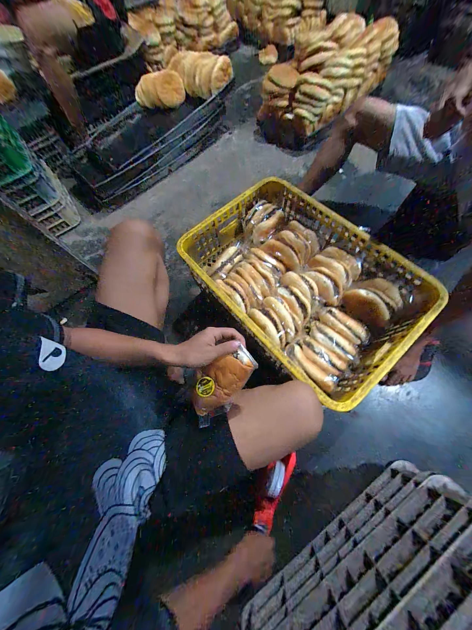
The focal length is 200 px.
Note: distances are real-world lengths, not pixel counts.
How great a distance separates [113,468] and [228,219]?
27.60 inches

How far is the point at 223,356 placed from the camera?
0.327 metres

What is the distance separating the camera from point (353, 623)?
356mm

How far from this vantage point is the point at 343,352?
547mm

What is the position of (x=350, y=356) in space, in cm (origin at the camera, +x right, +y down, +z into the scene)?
(30.4, 11.0, 54.3)

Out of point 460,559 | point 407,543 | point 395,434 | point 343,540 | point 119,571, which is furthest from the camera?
point 395,434

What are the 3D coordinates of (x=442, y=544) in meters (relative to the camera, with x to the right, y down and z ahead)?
(0.371, 0.410, 0.367)

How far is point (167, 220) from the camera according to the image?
3.652ft

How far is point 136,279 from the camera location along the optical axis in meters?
0.493

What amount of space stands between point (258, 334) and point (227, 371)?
20.1cm

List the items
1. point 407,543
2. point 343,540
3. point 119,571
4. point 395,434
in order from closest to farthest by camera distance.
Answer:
point 119,571, point 407,543, point 343,540, point 395,434

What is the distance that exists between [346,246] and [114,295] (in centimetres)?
67.0

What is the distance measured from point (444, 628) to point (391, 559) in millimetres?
125

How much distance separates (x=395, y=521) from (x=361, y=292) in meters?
0.550

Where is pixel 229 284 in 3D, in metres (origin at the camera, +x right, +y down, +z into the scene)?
(-0.018, -0.093, 0.615)

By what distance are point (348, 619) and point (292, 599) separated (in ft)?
0.517

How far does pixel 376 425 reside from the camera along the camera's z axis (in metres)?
0.682

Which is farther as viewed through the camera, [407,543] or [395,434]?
[395,434]

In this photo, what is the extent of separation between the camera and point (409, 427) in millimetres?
682

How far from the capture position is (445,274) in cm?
70.9

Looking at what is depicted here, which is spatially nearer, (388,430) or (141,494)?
(141,494)

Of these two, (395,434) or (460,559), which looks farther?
(395,434)

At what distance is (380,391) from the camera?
710mm
